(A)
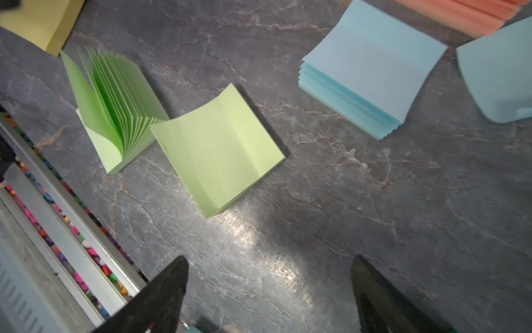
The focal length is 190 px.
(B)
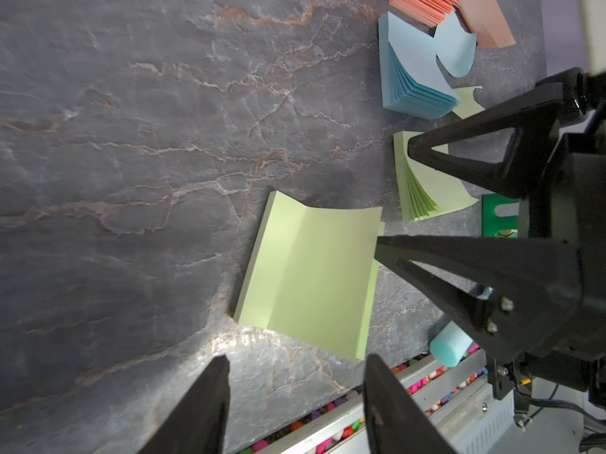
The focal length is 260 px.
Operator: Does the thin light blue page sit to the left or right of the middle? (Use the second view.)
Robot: right
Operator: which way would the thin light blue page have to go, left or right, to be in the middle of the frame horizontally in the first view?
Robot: left
